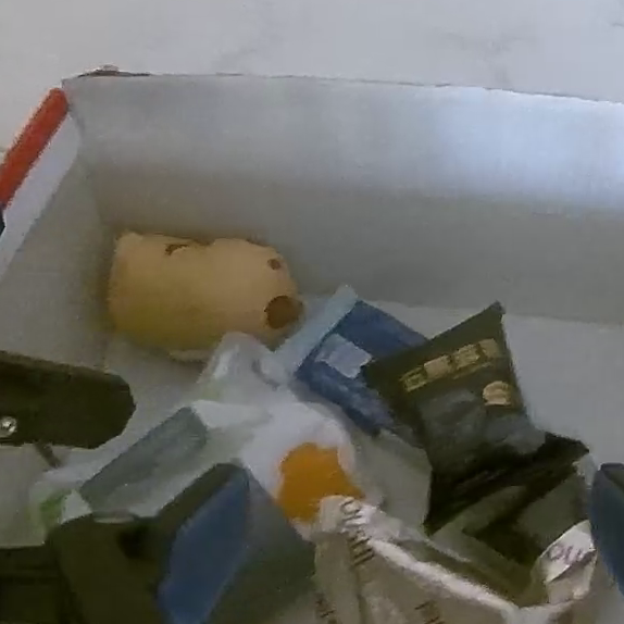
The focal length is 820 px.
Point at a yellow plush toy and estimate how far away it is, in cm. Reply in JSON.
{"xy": [178, 297], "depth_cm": 29.1}
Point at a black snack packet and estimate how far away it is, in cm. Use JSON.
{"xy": [450, 390], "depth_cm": 25.7}
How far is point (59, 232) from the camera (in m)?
0.276
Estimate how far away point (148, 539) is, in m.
0.094
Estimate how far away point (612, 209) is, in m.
0.280
